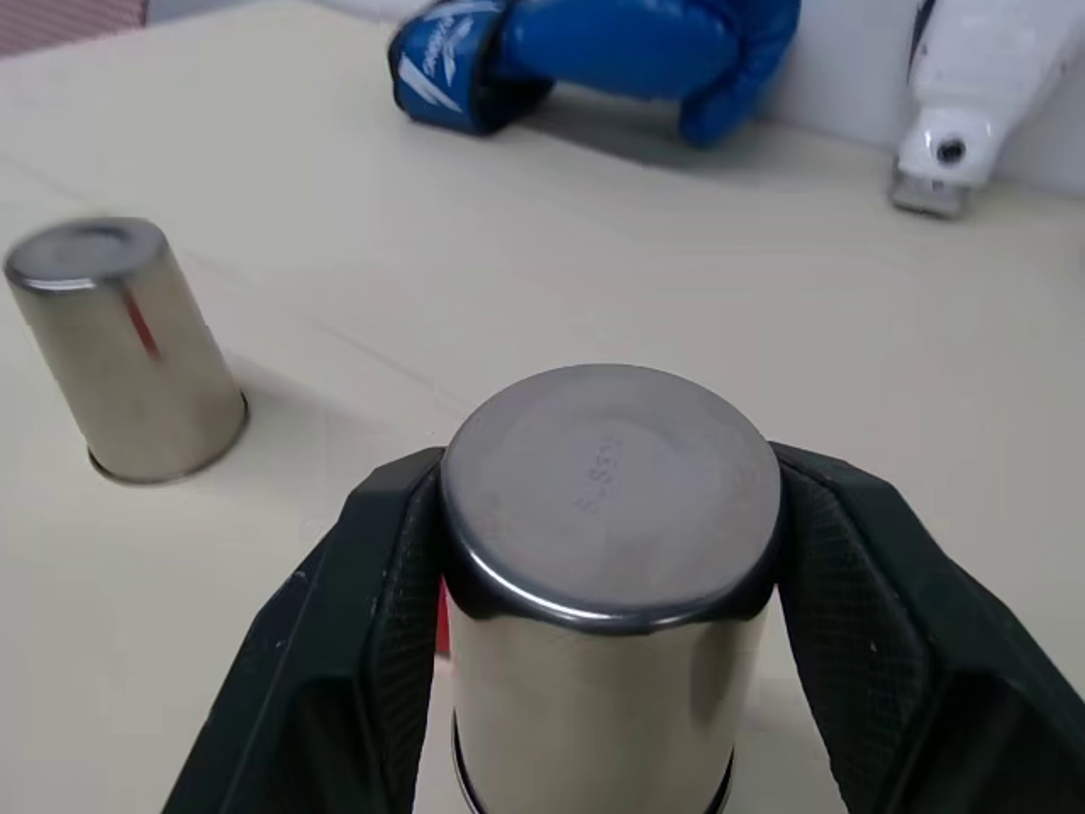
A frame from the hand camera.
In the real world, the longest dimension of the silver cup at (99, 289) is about 10 centimetres.
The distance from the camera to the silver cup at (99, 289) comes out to 21 centimetres.
